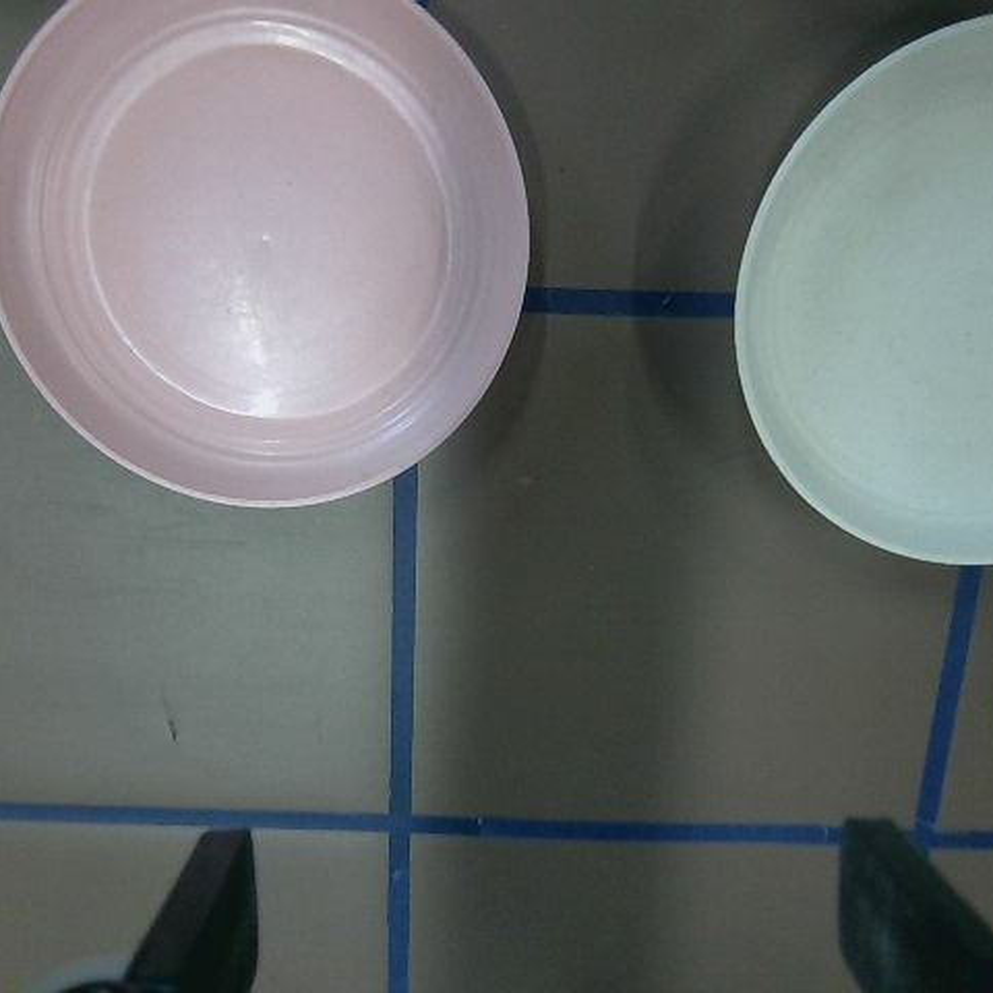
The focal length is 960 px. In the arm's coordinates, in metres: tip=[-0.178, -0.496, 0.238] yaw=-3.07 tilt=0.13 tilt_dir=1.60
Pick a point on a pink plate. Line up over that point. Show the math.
Pink plate: at (257, 228)
Spot straight below the gripper: (502, 495)
Offset right in the picture ≈ -0.092 m
Offset up in the picture ≈ 0.110 m
Picture right, in the arm's axes = (cos(yaw), sin(yaw)) = (cos(-3.07), sin(-3.07)) = (-0.997, -0.072)
Picture up, in the arm's axes = (-sin(yaw), cos(yaw)) = (0.072, -0.997)
Move = offset right * picture right + offset up * picture up = -0.092 * (-0.997, -0.072) + 0.110 * (0.072, -0.997) = (0.100, -0.103) m
New position = tip + move = (-0.178, -0.496) + (0.100, -0.103) = (-0.078, -0.599) m
Distance to move = sqrt(0.100^2 + (-0.103)^2) = 0.144 m
Lined up before the move (within 0.02 m)? 0.144 >= 0.02, so no
